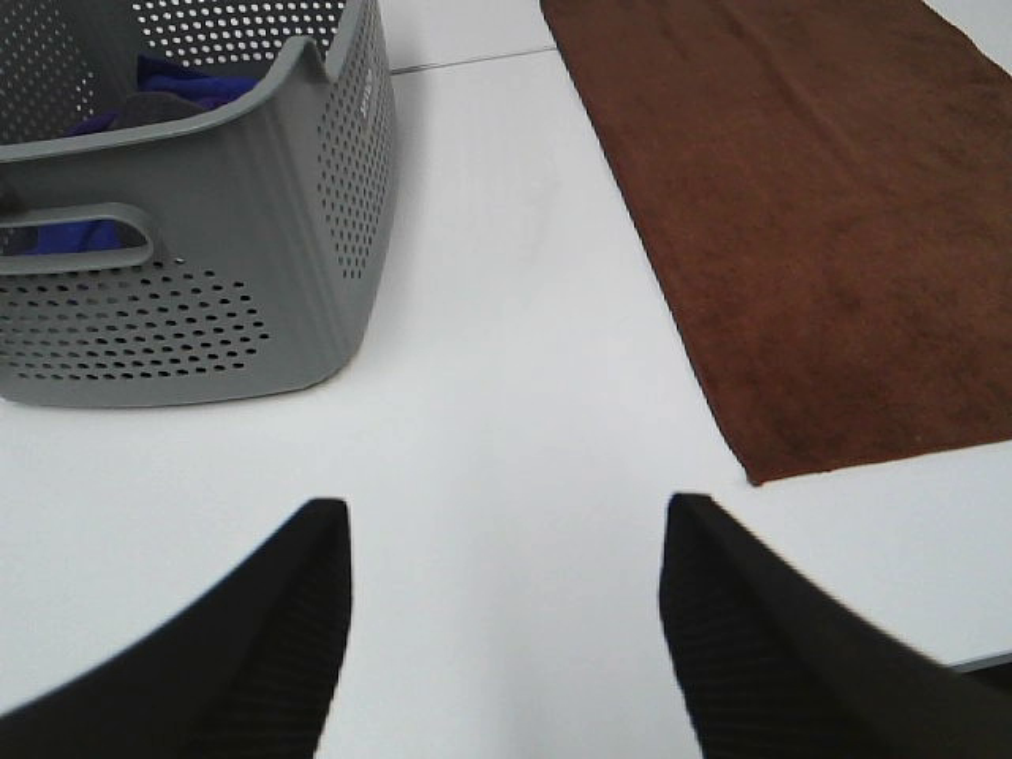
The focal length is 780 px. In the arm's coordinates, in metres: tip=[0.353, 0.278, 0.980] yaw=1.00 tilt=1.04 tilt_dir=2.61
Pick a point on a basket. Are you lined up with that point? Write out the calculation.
Basket: pixel (255, 201)
Going straight down, the gripper lands: below the image
Gap right in the image ≈ -0.117 m
Gap up in the image ≈ 0.224 m
Image right, in the arm's axes = (cos(yaw), sin(yaw)) = (cos(1.00), sin(1.00)) = (0.540, 0.841)
Image up, in the arm's axes = (-sin(yaw), cos(yaw)) = (-0.841, 0.540)
Move = gap right * image right + gap up * image up = -0.117 * (0.540, 0.841) + 0.224 * (-0.841, 0.540) = (-0.252, 0.023) m
Target = tip + move = (0.353, 0.278) + (-0.252, 0.023) = (0.101, 0.301) m
Length of the move = sqrt((-0.252)^2 + 0.023^2) = 0.253 m
Lined up (within 0.02 m)? 0.253 >= 0.02, so no
